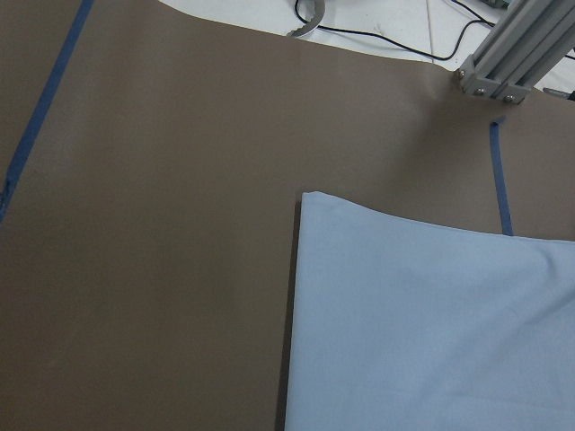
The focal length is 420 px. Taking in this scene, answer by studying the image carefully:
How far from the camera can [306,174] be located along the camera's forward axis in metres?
0.35

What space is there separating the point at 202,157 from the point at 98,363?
0.549ft

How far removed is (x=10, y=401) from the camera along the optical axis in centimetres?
24.6

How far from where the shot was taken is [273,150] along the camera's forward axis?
354 millimetres

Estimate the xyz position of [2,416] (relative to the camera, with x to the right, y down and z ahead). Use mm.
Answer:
(-167, 116, 242)

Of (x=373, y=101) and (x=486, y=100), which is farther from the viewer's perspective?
(x=486, y=100)

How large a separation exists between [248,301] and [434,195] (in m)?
0.19

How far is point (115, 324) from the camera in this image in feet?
0.90

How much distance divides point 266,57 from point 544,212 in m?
0.29

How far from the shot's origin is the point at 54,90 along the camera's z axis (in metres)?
0.34

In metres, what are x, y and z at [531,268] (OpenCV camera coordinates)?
(0.206, 0.043, 0.353)

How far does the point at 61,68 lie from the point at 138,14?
0.297ft

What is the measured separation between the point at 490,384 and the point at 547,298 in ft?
0.31

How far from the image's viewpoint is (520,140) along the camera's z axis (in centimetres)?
41.3

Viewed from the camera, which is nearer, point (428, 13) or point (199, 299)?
point (199, 299)

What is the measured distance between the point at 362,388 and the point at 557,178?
28.4 cm

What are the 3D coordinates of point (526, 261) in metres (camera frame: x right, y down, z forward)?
(0.202, 0.037, 0.355)

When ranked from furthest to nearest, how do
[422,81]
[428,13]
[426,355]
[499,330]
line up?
[428,13] > [422,81] > [499,330] > [426,355]

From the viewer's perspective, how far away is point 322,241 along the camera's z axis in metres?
0.33

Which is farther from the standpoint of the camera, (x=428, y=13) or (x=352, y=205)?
(x=428, y=13)

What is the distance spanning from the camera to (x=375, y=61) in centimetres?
42.0

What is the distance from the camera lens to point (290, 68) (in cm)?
39.6

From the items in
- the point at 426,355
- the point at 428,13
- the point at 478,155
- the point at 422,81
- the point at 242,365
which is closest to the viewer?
the point at 242,365
